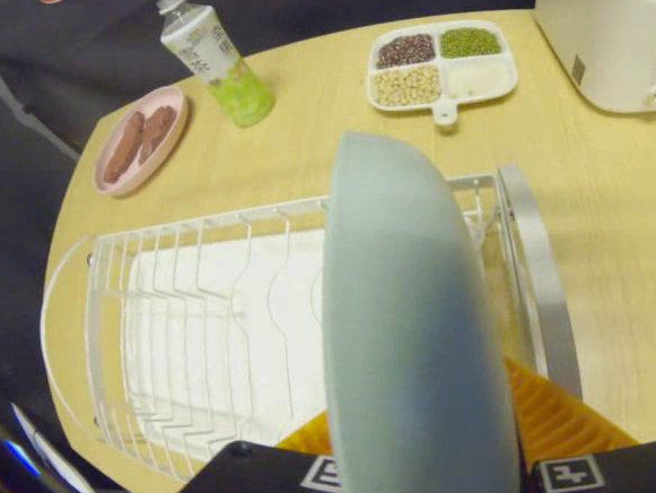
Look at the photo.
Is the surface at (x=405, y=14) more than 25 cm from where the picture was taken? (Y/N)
Y

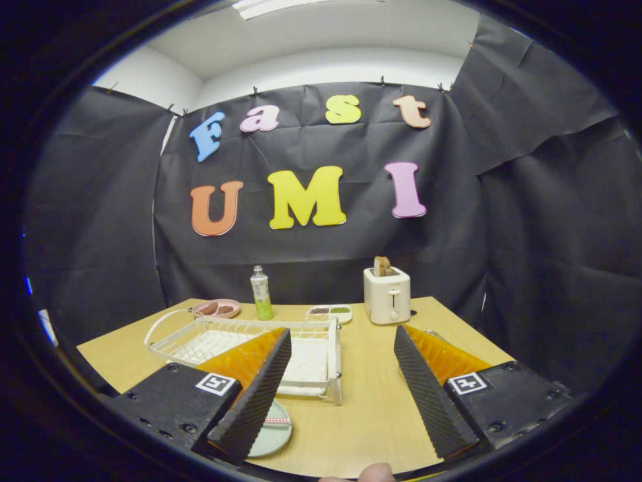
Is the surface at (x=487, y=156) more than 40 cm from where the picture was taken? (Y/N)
Y

